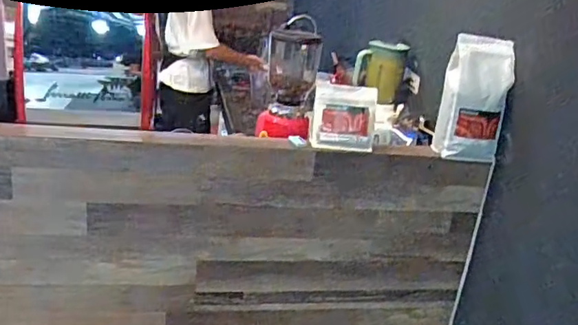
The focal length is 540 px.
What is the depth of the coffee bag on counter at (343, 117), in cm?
134.7
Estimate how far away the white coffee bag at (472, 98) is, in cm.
135.6
